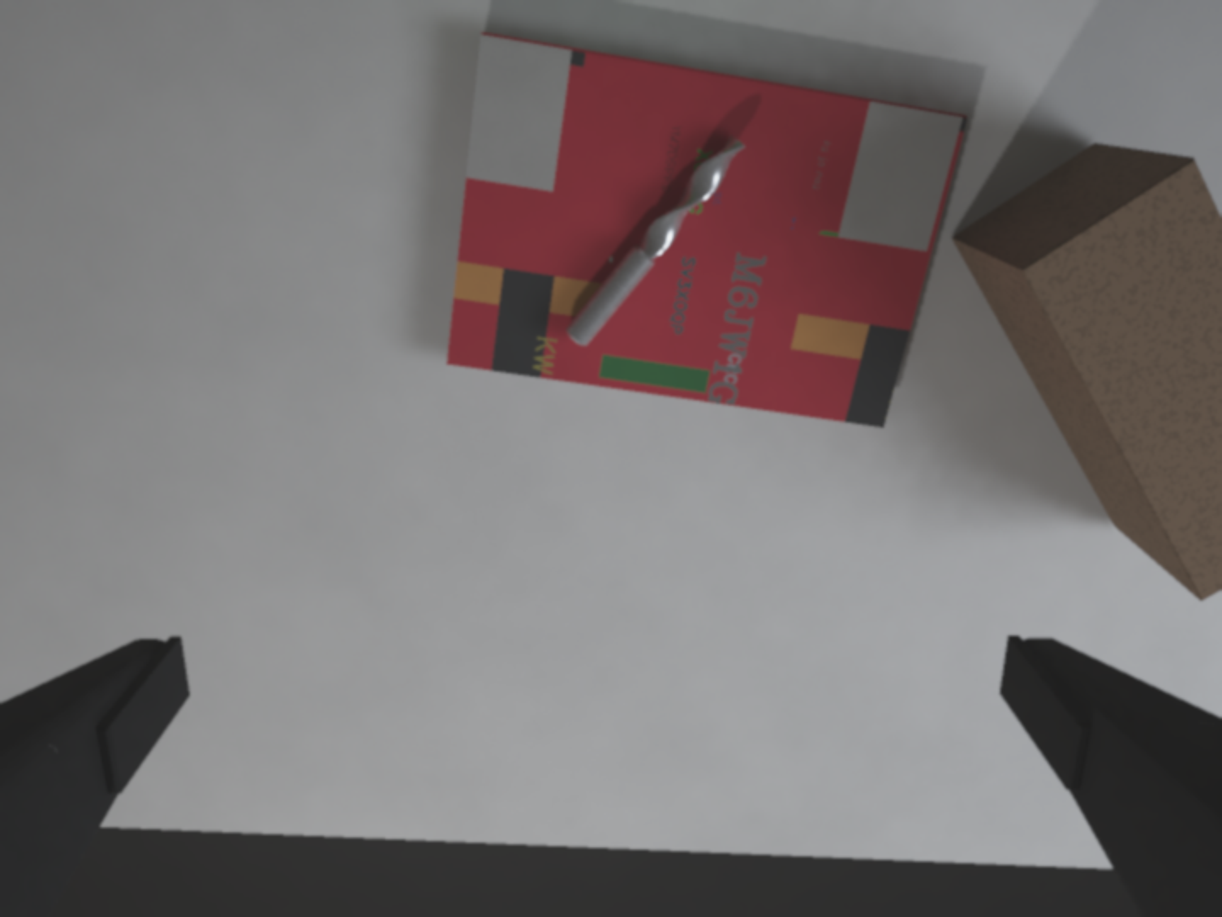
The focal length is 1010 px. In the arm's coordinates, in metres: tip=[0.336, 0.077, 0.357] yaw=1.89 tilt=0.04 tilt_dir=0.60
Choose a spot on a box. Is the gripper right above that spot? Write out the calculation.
Box: pixel (1122, 337)
Spot straight below the gripper: (588, 269)
Offset right in the picture ≈ 0.178 m
Offset up in the picture ≈ -0.012 m
Picture right, in the arm's axes = (cos(yaw), sin(yaw)) = (cos(1.89), sin(1.89)) = (-0.314, 0.949)
Picture up, in the arm's axes = (-sin(yaw), cos(yaw)) = (-0.949, -0.314)
Move = offset right × picture right + offset up × picture up = 0.178 × (-0.314, 0.949) + (-0.012) × (-0.949, -0.314) = (-0.045, 0.173) m
New position = tip + move = (0.336, 0.077) + (-0.045, 0.173) = (0.291, 0.250) m
Distance to move = √((-0.045)² + 0.173²) = 0.179 m
Lined up (within 0.02 m)? 0.179 ≥ 0.02, so no
